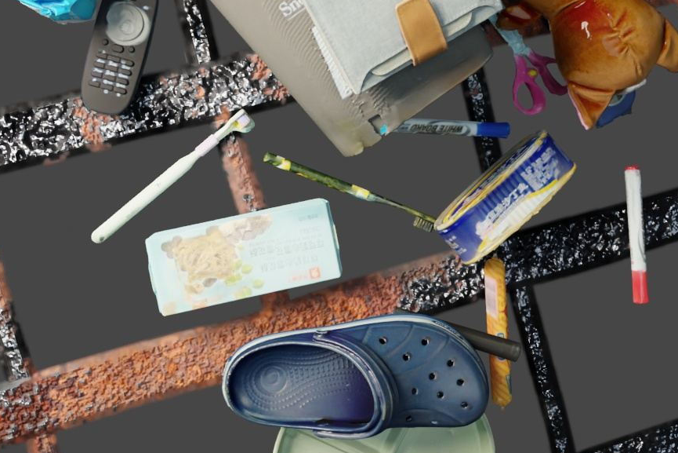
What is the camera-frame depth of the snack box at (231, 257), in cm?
68.5
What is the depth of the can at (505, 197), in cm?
70.6
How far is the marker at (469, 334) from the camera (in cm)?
72.1
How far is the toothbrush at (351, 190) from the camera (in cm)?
71.6
